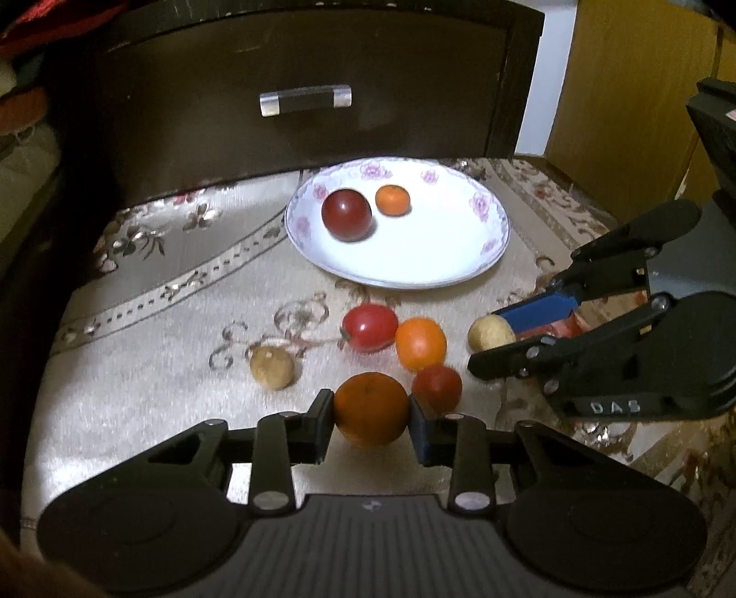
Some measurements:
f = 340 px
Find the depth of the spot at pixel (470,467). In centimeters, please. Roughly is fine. 7 centimeters or so.
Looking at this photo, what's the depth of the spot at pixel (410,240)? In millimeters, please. Close to 282 millimeters.
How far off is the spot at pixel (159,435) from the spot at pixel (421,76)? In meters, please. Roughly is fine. About 0.40 meters, straight-line.
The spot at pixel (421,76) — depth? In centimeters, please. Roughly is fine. It's roughly 30 centimeters from the lens.
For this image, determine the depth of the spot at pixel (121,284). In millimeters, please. I'd say 245 millimeters.
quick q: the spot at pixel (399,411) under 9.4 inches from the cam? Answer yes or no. Yes.
